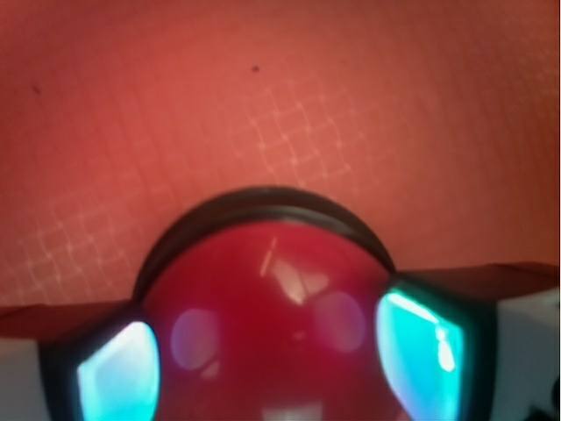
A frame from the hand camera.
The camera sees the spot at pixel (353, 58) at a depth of 0.096 m.
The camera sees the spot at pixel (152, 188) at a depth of 0.094 m.
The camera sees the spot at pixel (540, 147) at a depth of 0.102 m.
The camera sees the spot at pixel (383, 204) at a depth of 0.099 m.
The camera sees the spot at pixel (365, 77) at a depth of 0.096 m.
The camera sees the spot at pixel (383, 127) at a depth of 0.098 m.
